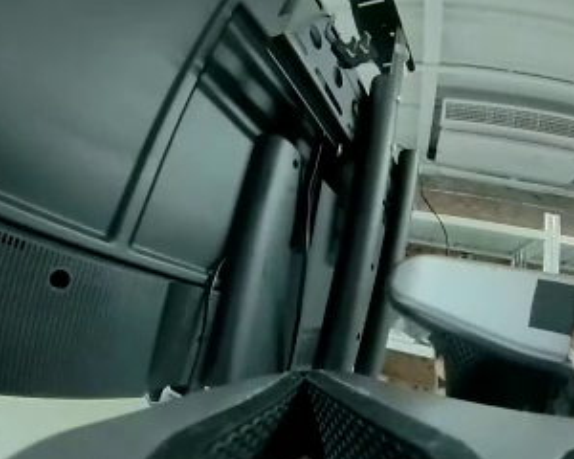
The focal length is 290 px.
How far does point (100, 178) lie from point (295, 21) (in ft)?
0.797

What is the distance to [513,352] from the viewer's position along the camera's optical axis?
8.3 cm

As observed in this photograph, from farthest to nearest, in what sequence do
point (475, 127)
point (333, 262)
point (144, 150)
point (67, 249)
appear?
1. point (475, 127)
2. point (333, 262)
3. point (144, 150)
4. point (67, 249)

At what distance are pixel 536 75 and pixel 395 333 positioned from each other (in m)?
2.032

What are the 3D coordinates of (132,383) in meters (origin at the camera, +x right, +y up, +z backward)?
(-0.122, -0.120, -0.196)

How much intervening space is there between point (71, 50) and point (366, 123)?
375 millimetres

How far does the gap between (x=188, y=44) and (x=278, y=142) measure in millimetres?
154

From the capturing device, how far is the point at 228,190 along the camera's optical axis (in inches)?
12.75

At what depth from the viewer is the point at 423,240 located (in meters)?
2.339

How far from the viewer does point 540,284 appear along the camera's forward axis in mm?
83

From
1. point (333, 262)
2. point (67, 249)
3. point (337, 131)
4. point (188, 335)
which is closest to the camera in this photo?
point (67, 249)

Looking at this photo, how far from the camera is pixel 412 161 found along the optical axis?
60.5 centimetres

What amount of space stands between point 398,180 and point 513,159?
213.9 cm

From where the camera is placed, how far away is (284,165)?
35.8cm

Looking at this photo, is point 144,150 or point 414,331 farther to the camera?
point 414,331

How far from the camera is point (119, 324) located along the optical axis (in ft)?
0.630

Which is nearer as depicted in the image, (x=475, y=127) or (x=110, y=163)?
(x=110, y=163)

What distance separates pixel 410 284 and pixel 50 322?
0.685 feet

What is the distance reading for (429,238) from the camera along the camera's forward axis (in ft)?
7.379

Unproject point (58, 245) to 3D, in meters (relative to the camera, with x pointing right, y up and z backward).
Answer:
(-0.162, -0.011, -0.176)

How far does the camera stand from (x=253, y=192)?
0.339 metres

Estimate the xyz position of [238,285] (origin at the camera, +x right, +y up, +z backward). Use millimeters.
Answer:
(-53, -61, -308)

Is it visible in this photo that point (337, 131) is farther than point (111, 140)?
Yes
